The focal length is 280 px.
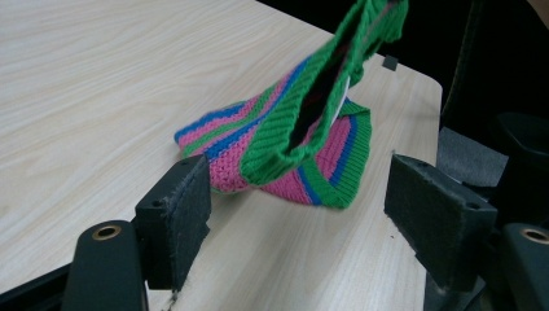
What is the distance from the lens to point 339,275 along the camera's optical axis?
0.569 feet

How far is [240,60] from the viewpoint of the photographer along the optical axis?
0.328 metres

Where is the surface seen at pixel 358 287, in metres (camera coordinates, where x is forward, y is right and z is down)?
(0.171, 0.052, 0.081)

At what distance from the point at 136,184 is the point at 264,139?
4.48 inches

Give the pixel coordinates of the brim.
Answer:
(304, 117)

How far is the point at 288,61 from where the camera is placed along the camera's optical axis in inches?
13.97

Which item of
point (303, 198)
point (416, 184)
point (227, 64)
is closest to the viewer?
point (416, 184)

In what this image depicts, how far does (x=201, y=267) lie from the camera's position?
0.158m

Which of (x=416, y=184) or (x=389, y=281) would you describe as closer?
(x=416, y=184)

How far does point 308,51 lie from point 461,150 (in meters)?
1.401

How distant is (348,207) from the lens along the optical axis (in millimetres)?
212

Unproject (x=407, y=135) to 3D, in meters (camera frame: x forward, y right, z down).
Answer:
(0.300, 0.144, -0.021)

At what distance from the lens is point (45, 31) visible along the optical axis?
10.99 inches

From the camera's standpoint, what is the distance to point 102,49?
28.1cm

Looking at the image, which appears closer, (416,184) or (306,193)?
(416,184)

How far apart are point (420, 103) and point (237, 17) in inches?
11.18

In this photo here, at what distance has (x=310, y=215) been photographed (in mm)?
200

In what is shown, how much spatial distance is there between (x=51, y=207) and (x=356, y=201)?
0.664ft
